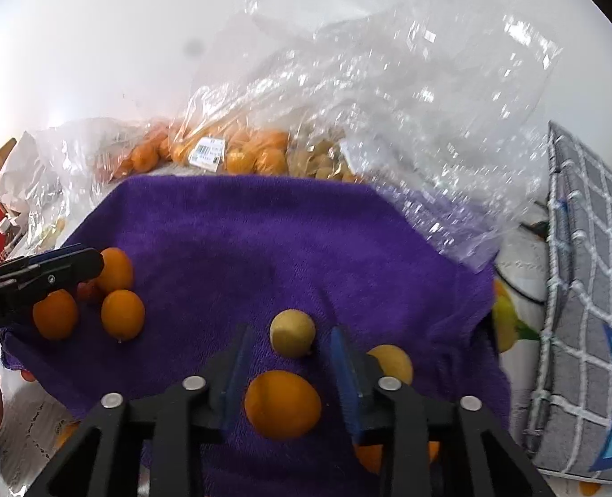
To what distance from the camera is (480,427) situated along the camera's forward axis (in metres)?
0.052

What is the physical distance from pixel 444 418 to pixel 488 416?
14 millimetres

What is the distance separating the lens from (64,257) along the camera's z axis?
0.114 m

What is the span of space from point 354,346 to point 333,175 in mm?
180

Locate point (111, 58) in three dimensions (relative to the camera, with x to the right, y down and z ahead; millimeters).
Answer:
(-326, -335, 300)

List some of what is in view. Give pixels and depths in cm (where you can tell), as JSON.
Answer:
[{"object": "bigger orange", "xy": [283, 404], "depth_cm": 10.0}, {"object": "small yellow fruit", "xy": [292, 333], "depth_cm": 13.3}, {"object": "grey checked cushion", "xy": [591, 292]}]

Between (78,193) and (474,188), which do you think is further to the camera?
(78,193)

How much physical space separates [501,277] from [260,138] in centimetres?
27.3

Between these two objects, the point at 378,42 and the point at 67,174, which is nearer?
the point at 378,42

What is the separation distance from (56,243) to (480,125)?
45.1 centimetres

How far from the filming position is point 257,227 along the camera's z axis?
0.729 feet

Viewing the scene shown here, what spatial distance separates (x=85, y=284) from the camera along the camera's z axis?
6.45 inches

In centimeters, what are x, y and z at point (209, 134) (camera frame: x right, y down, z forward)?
(-11.7, -14.3, 30.7)

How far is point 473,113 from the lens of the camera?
0.156m

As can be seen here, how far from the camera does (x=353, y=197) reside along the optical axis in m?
0.203

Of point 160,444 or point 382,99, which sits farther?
point 382,99

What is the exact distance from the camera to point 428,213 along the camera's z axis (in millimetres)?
175

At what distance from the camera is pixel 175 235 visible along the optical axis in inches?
8.78
